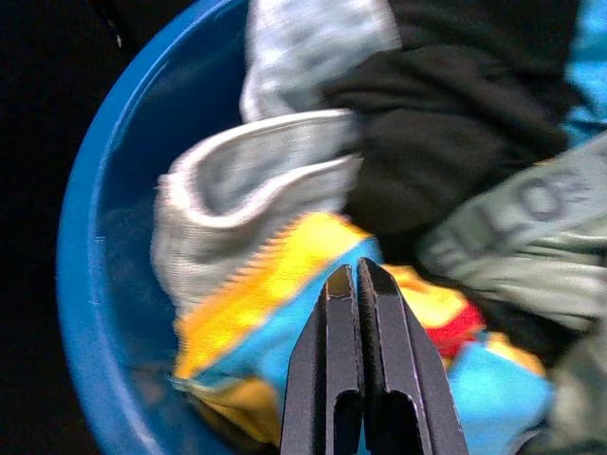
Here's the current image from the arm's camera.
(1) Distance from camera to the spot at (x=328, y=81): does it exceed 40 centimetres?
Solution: nope
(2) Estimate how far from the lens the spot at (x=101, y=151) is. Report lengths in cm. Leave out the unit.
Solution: 16.6
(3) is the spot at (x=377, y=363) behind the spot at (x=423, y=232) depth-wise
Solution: nope
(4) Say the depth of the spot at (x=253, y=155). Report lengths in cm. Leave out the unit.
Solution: 15.9
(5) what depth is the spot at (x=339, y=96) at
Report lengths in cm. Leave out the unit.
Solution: 17.5
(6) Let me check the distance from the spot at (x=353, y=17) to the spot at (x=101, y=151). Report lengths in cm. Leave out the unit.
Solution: 12.7
